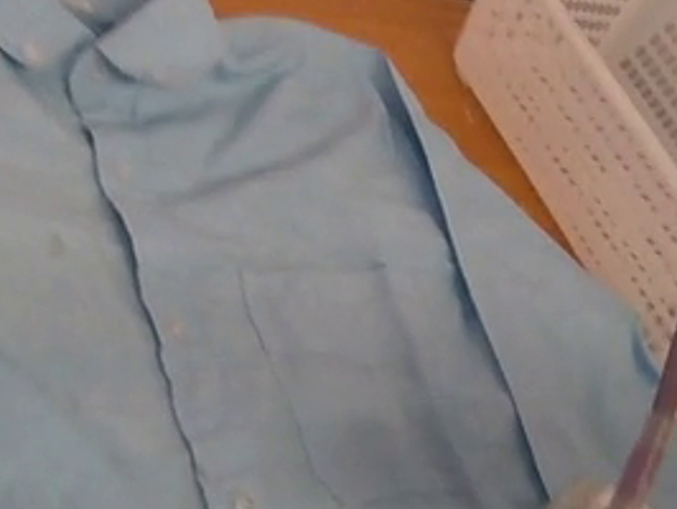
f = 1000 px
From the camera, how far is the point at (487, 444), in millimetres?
523 mm or so.
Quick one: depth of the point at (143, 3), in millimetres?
Depth: 527 mm.
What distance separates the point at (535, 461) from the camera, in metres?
0.528 m or so.
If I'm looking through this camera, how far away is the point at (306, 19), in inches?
I'd say 26.5 in.
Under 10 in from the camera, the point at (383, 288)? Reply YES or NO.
NO
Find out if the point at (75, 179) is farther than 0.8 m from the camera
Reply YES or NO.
NO
